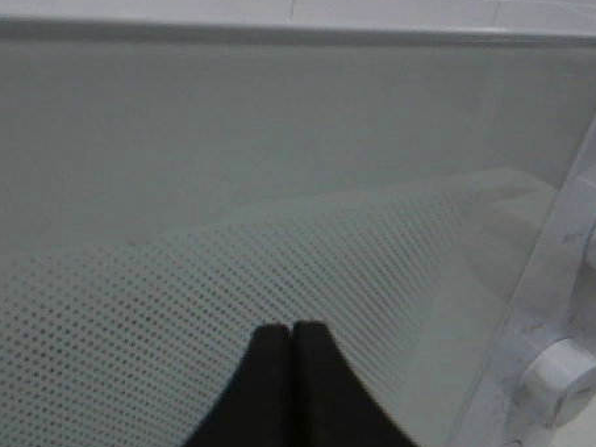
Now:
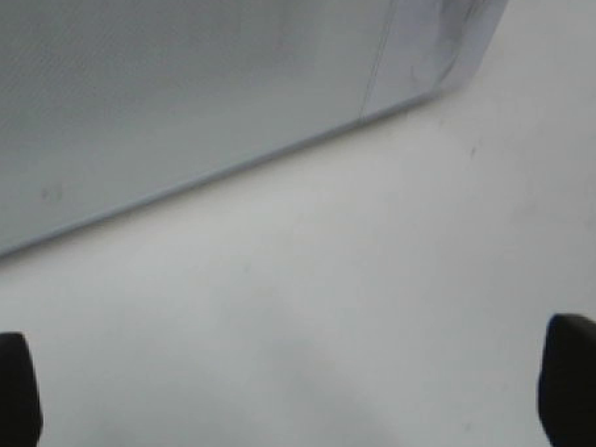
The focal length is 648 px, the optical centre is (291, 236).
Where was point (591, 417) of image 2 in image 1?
on the gripper
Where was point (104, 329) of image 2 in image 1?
out of view
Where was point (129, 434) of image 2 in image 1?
out of view
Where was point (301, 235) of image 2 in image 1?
out of view
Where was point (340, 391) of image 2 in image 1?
out of view
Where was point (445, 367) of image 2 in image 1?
out of view
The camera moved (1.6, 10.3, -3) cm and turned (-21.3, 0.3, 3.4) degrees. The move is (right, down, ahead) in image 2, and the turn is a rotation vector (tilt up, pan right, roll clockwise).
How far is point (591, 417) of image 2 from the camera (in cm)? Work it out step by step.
Match in image 1: it moves with the camera, so can't triangulate
Depth by eye ≈ 10.6 cm
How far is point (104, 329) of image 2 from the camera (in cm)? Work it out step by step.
Match in image 1: out of view, so can't triangulate
Depth by eye ≈ 24.8 cm
